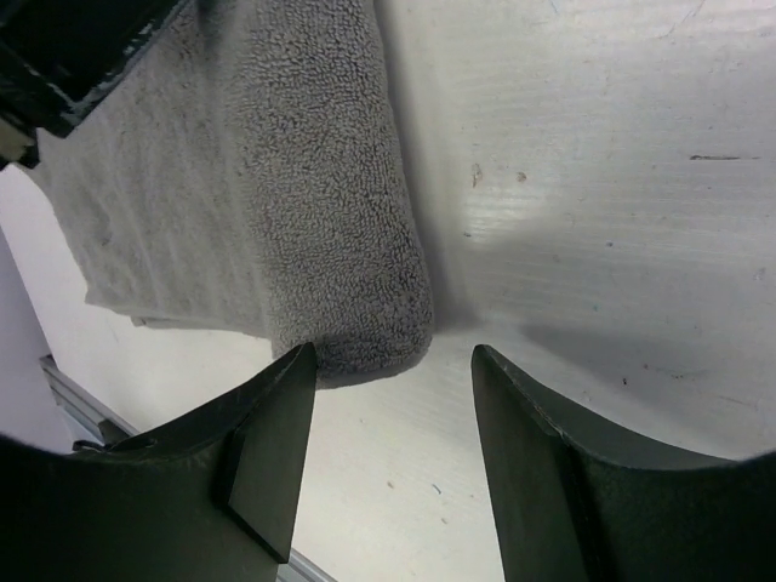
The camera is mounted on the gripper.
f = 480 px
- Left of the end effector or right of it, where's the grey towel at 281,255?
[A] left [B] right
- A
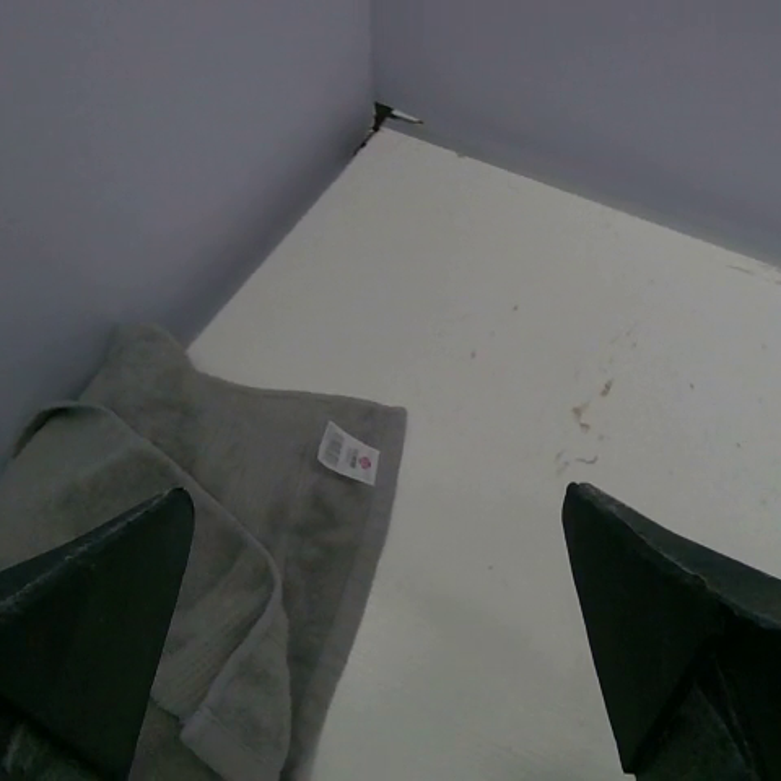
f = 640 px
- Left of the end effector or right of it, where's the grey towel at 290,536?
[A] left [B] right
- A
